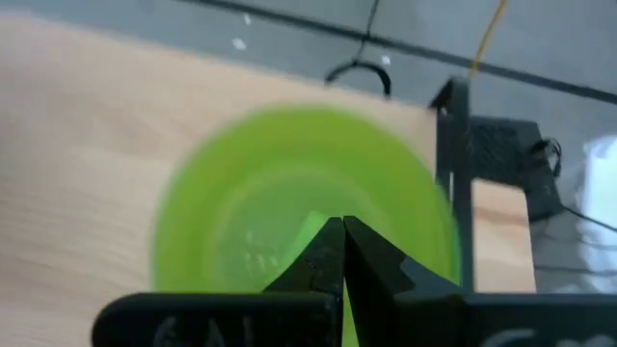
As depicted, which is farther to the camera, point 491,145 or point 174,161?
point 491,145

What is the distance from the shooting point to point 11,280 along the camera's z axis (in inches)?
5.73

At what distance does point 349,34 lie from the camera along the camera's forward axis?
1572 millimetres

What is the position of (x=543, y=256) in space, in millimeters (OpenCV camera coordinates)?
(542, 187, 716)

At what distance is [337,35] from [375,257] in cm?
165.6

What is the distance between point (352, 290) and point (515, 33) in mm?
2190

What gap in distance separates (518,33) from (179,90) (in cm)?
214.3

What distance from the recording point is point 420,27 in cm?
166.1

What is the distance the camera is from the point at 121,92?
19.0 cm

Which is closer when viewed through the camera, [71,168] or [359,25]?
[71,168]

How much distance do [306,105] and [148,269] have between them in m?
0.131

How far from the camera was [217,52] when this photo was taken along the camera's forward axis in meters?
1.424

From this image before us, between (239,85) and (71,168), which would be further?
(239,85)

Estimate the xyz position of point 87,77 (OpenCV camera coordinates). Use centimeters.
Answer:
(-13.8, -6.1, 19.1)

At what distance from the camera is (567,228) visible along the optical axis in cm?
69.5

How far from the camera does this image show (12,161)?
165mm

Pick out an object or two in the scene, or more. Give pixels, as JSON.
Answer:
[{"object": "green bowl", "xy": [304, 208]}]

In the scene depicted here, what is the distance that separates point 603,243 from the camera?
0.637m
